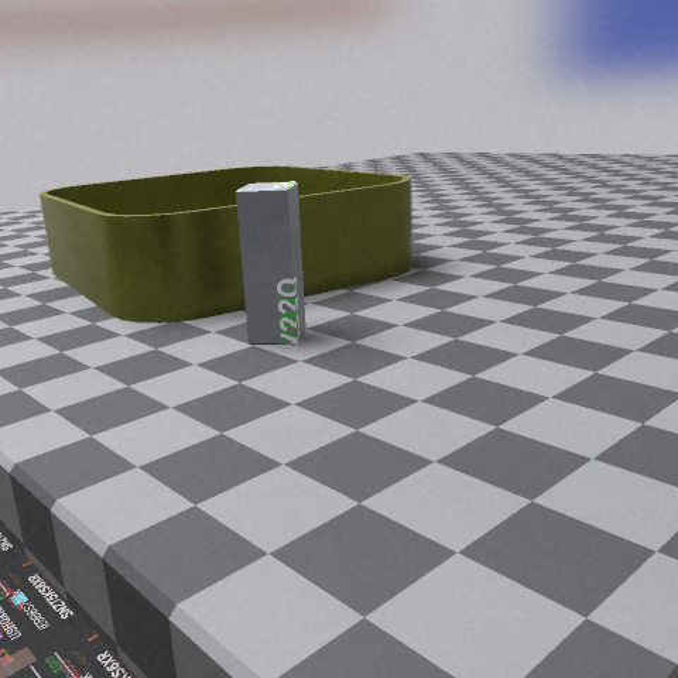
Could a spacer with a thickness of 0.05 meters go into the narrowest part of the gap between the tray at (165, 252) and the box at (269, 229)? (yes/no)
no
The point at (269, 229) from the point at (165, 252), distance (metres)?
0.06 meters
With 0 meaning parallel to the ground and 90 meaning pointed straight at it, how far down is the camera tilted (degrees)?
18 degrees
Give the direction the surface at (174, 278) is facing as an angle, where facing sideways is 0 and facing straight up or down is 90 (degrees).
0 degrees
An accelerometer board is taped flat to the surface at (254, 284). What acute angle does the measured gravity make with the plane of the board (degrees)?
0 degrees
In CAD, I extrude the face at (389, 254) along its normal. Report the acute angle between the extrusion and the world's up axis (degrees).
90 degrees
